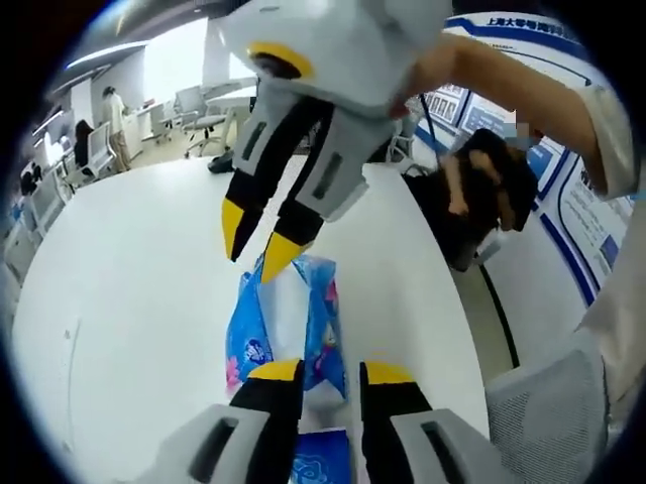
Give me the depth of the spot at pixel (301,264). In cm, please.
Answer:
18.4 centimetres
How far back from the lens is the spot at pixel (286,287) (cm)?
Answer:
16.6 centimetres
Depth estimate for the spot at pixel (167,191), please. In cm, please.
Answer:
31.7 centimetres
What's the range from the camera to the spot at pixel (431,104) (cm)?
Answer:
180.6 centimetres
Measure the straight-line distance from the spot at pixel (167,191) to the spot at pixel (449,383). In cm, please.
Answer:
56.5 centimetres
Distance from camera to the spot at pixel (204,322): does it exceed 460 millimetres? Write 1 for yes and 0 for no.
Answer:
0
